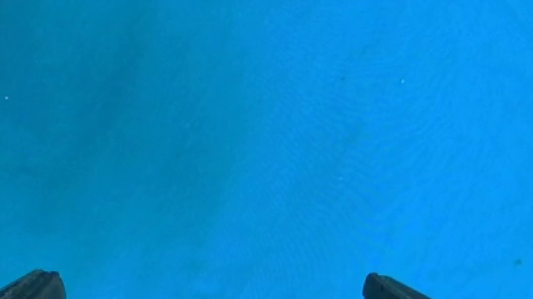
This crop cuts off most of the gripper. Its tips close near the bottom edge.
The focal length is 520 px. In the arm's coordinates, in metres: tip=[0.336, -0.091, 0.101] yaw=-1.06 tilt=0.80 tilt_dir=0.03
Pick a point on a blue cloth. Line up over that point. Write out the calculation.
Blue cloth: pixel (215, 111)
Spot straight below the gripper: (126, 229)
Error right in the picture ≈ 0.041 m
Error up in the picture ≈ 0.050 m
Picture right, in the arm's axes = (cos(yaw), sin(yaw)) = (cos(-1.06), sin(-1.06)) = (0.489, -0.872)
Picture up, in the arm's axes = (-sin(yaw), cos(yaw)) = (0.872, 0.489)
Move = error right × picture right + error up × picture up = 0.041 × (0.489, -0.872) + 0.050 × (0.872, 0.489) = (0.064, -0.011) m
New position = tip + move = (0.336, -0.091) + (0.064, -0.011) = (0.400, -0.102) m
Length of the move = √(0.064² + (-0.011)²) = 0.065 m
Lined up already (within 0.02 m)? 0.065 ≥ 0.02, so no
